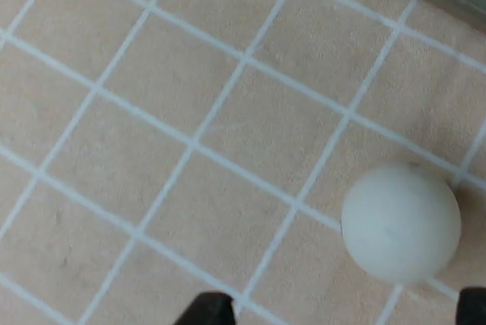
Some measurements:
The ball at pixel (x=402, y=218) — how wide is it in reality?
3.9 centimeters.
Please tell me the depth of the ball at pixel (x=402, y=218) as seen from the camera.
23.2 centimeters.
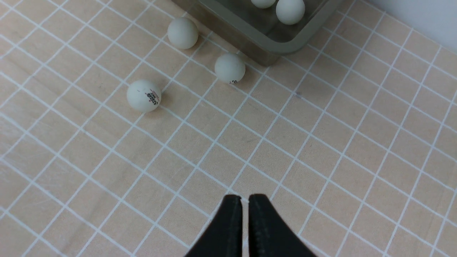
Please tell me the depth of the ball at pixel (x=143, y=91) as seen from the camera.
37.8 centimeters.
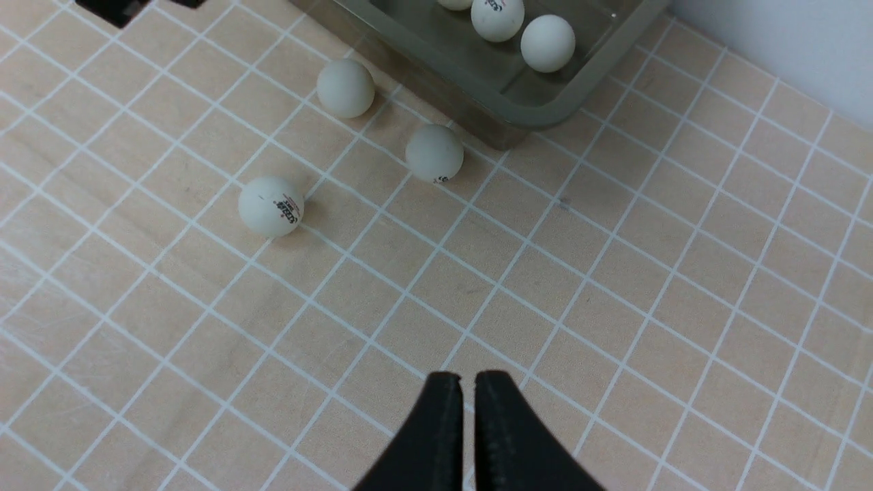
Please tell me the depth of the ball at pixel (x=271, y=200) as seen from the camera.
38.1 centimeters.
